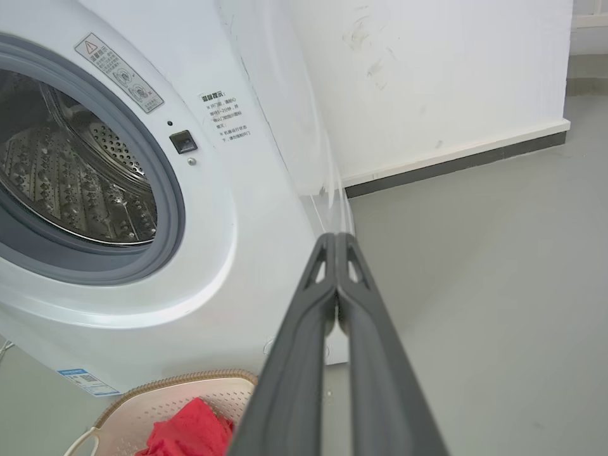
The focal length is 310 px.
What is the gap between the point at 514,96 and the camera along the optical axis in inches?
31.85

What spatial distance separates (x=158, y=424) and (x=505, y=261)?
0.736m

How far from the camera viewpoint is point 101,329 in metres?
0.541

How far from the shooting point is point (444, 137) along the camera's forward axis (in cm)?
89.7

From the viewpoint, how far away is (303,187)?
387mm

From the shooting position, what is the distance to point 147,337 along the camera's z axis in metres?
0.548

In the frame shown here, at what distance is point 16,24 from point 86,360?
21.99 inches

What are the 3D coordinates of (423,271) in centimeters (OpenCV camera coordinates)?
(27.6, 10.0, 70.3)

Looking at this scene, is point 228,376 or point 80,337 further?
point 80,337

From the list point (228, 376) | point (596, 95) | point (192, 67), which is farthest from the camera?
point (596, 95)

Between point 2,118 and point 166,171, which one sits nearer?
point 166,171

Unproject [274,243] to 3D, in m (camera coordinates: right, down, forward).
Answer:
(-0.037, 0.019, 0.402)

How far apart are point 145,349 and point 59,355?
0.180 metres

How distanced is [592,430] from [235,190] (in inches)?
22.21

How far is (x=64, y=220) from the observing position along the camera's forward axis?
0.665 meters

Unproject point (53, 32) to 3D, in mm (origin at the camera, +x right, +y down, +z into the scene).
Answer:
(-229, -179, 292)

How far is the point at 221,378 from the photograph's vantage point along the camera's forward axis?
19.79 inches

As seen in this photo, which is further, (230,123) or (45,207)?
(45,207)

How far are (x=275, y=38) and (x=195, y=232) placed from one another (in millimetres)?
293

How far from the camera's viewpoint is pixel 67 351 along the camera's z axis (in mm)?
593

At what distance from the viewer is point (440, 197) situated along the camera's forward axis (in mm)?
883

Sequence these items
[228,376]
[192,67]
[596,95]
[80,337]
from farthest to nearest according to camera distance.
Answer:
[596,95], [80,337], [228,376], [192,67]

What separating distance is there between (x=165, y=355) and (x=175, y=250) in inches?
9.73
